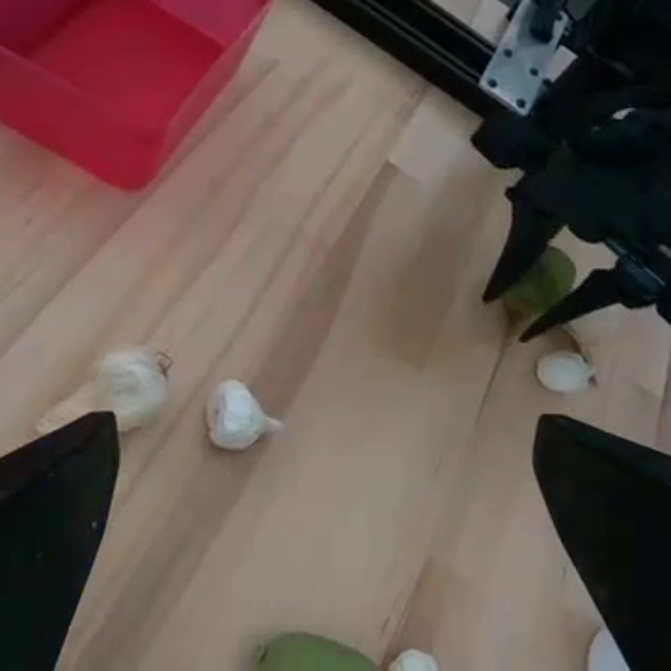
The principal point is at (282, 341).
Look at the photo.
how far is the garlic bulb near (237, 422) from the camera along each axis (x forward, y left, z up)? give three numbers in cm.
(31.0, 2.3, -4.1)

